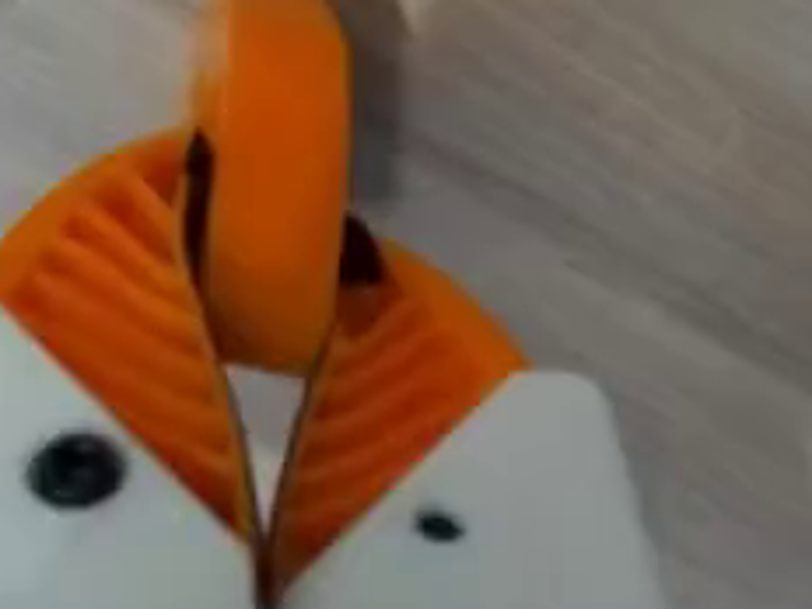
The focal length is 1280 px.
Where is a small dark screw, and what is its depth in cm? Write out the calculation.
Position in the image: (75, 470)
Edges: (29, 470), (124, 470)
Apparent size = 124 − 29 = 95 px
Physical size ≈ 1.0 cm
Distance = focal length × physical size ÷ apparent size = 1280 × 1.0 ÷ 95 = 13.5 cm
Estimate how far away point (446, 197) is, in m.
0.255
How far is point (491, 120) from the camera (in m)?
0.249
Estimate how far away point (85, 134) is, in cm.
26.1
